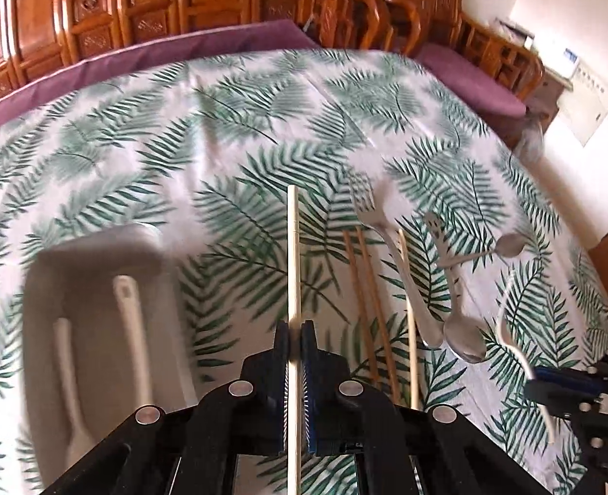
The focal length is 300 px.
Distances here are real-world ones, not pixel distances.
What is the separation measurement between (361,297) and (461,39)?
60.32 inches

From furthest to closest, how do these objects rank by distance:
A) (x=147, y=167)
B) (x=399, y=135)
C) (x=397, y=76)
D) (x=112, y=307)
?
(x=397, y=76), (x=399, y=135), (x=147, y=167), (x=112, y=307)

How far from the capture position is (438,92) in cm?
48.8

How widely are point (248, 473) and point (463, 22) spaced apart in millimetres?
1703

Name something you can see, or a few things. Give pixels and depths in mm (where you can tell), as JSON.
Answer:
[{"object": "palm-leaf cloth", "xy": [198, 142], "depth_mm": 312}, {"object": "metal fork", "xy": [398, 260], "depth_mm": 250}, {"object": "grey tray", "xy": [101, 244], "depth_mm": 183}, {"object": "pale chopstick", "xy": [293, 264]}]

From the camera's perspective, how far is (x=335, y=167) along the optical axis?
315mm

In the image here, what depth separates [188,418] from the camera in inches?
2.71

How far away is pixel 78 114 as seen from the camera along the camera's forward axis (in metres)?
0.334

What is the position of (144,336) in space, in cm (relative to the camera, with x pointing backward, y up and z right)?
(-19.1, -6.4, -11.7)

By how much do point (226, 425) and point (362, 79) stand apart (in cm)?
53.2

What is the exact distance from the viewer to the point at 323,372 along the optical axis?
0.086 m

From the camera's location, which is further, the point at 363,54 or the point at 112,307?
the point at 363,54

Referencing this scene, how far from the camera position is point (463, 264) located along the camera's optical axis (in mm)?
269

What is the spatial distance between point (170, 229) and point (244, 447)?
220mm

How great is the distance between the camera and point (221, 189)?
27.8 cm

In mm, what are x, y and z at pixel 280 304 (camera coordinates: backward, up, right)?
(-225, -43, -18)

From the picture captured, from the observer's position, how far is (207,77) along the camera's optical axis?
403 mm

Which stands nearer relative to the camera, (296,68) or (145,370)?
(145,370)
